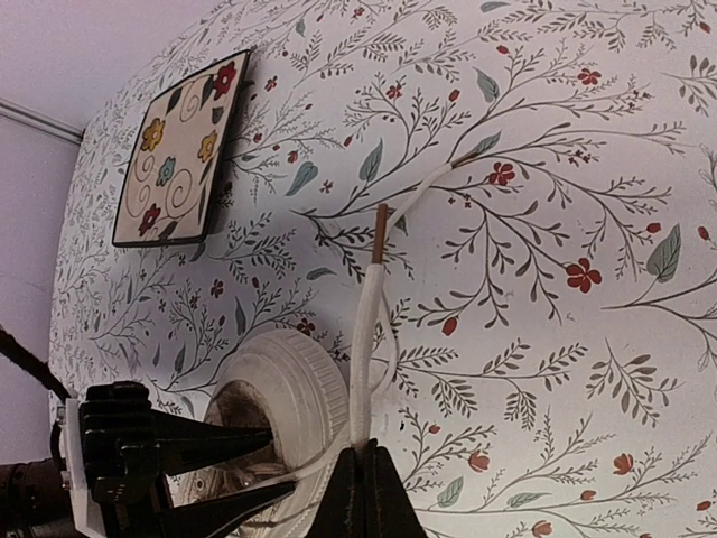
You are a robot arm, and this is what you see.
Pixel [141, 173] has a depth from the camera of 417 millimeters.
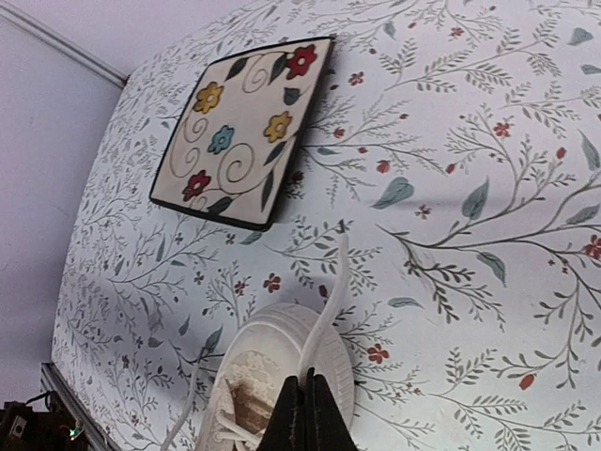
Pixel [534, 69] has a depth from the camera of 187 millimeters.
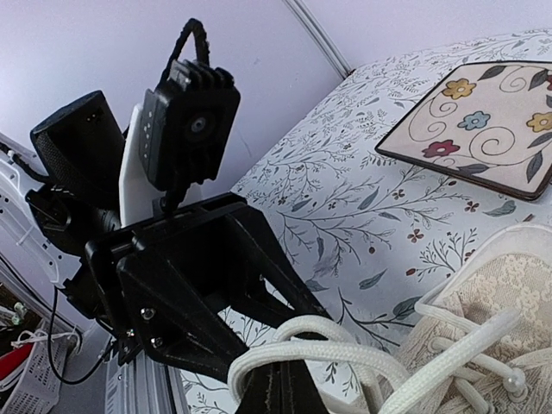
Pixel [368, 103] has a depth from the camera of 493 millimeters.
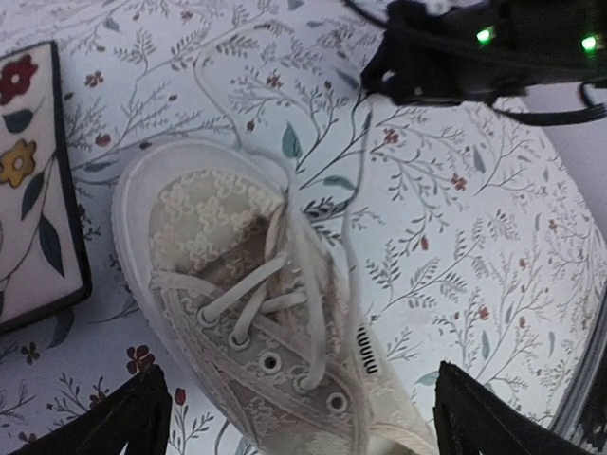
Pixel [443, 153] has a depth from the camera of 271 millimeters.
